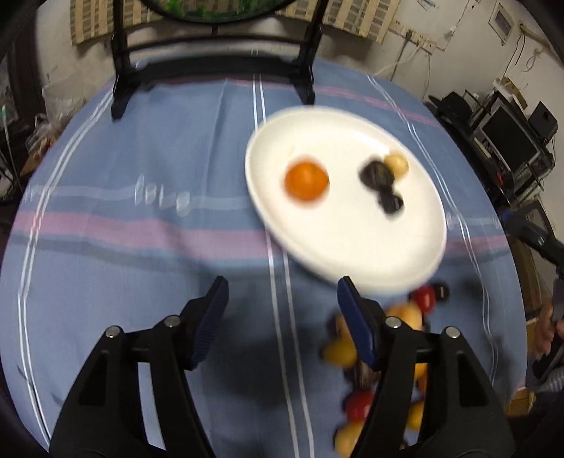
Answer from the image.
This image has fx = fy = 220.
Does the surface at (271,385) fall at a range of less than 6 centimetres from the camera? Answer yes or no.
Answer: no
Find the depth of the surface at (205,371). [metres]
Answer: roughly 0.13 metres
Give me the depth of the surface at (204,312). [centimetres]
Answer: roughly 8 centimetres
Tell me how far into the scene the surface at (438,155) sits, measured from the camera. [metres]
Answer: roughly 0.34 metres
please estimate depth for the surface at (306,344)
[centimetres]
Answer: roughly 16 centimetres
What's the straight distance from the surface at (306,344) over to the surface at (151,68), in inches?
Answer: roughly 18 inches
